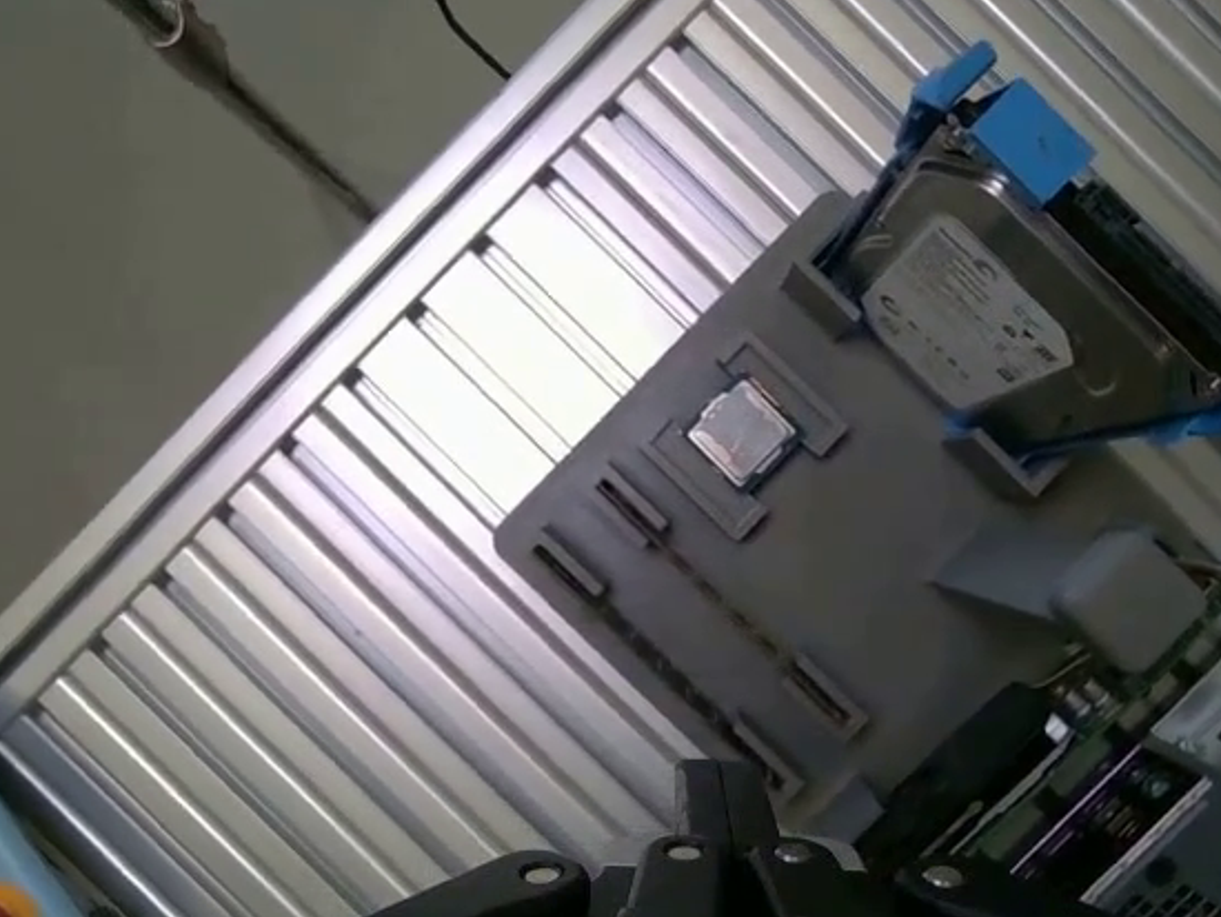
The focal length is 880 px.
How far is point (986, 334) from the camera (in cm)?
27.8
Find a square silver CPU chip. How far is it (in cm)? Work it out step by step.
Pixel: (740, 429)
Edge pixels: (712, 464), (773, 402)
Size in the image = sqrt((773 - 712)^2 + (464 - 402)^2) = 87 px
Real size: about 3.4 cm
Depth = focal length * real size / size in the image = 880 * 3.4 / 87 = 34.4 cm
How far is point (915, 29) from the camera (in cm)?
36.6
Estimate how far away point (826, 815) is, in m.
0.36
